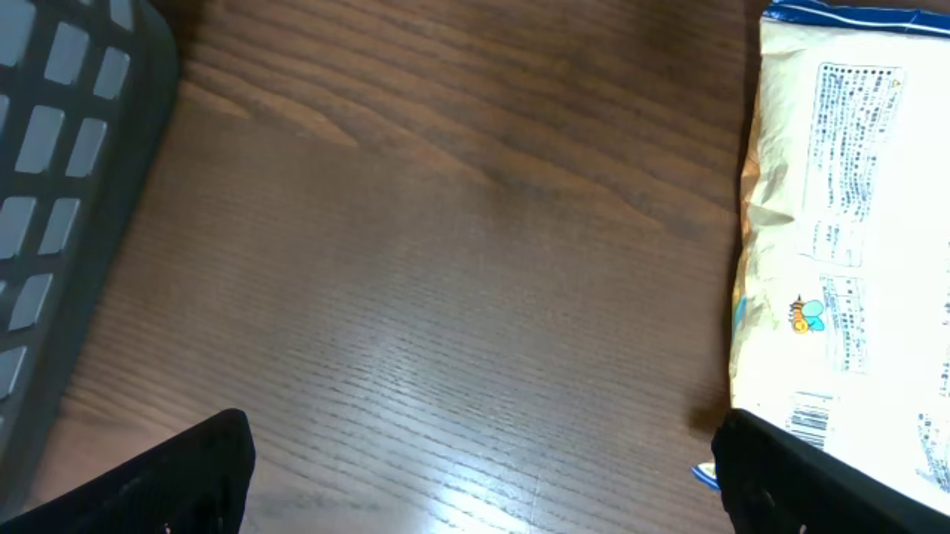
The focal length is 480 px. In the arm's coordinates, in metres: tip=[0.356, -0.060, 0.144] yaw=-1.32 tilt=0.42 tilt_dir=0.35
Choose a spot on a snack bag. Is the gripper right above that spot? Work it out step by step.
Snack bag: pixel (854, 254)
Where the gripper would land: (490, 323)
Error right in the image ≈ 0.154 m
Error up in the image ≈ 0.038 m
Image right, in the arm's axes = (cos(yaw), sin(yaw)) = (cos(-1.32), sin(-1.32)) = (0.248, -0.969)
Image up, in the arm's axes = (-sin(yaw), cos(yaw)) = (0.969, 0.248)
Move = error right × image right + error up × image up = 0.154 × (0.248, -0.969) + 0.038 × (0.969, 0.248) = (0.075, -0.140) m
New position = tip + move = (0.356, -0.060) + (0.075, -0.140) = (0.431, -0.200) m
Length of the move = √(0.075² + (-0.140)²) = 0.159 m
Lined up (within 0.02 m)? 0.159 ≥ 0.02, so no
